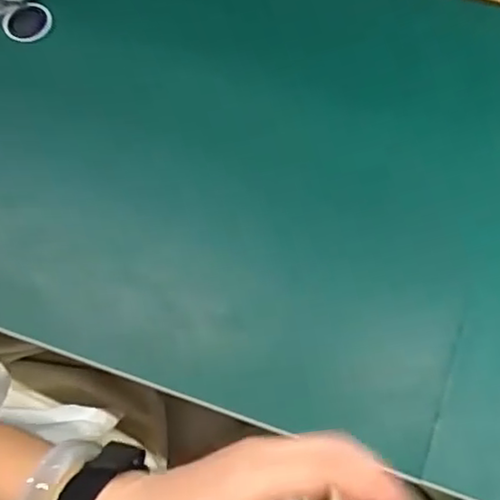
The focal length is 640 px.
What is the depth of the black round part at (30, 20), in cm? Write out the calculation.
Edges: (1, 22), (53, 22)
Real span ≈ 4.5 cm
Apparent span = 53 - 1 = 52 px
Distance from the camera = focal length * real span / apparent span = 640 * 4.5 / 52 = 55.4 cm
